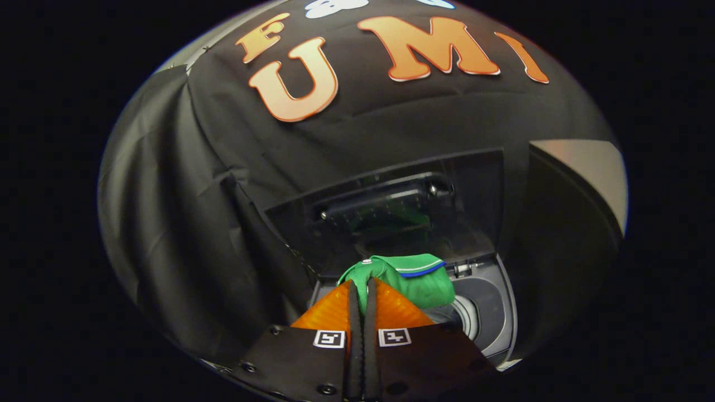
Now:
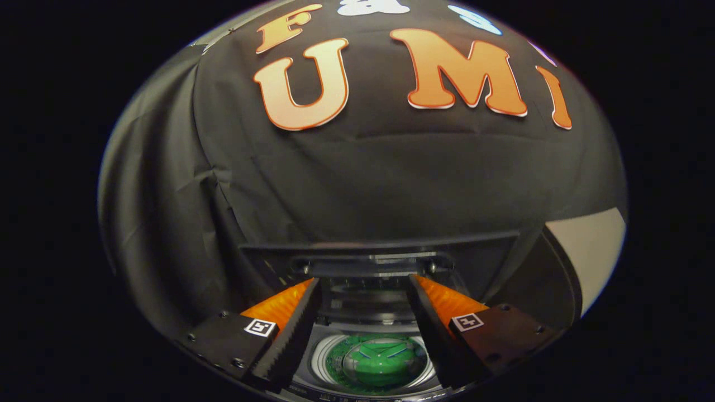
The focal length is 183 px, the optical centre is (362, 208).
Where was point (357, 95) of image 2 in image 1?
[345, 80]
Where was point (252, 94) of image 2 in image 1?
[251, 98]
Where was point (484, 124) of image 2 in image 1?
[463, 85]
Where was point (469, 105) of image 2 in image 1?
[444, 71]
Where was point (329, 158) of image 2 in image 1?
[334, 139]
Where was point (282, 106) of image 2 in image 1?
[282, 102]
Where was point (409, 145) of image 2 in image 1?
[402, 114]
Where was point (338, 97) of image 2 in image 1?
[329, 85]
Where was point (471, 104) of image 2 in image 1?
[446, 70]
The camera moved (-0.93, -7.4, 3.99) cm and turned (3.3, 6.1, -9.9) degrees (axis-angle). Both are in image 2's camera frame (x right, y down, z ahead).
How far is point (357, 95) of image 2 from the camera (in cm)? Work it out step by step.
In image 1: (345, 80)
Lens distortion: too large to triangulate
Depth by eye ≈ 37.9 cm
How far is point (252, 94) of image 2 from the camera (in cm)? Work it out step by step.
In image 1: (251, 98)
Lens distortion: too large to triangulate
Depth by eye ≈ 40.9 cm
